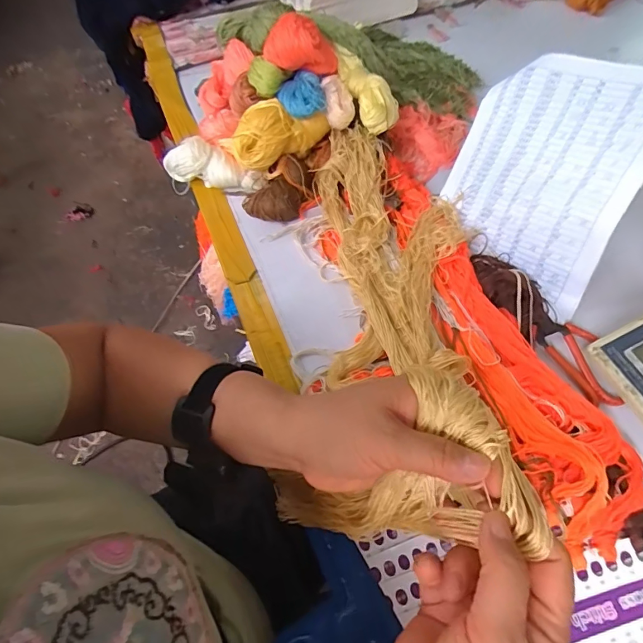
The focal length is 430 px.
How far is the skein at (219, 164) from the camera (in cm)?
62.0
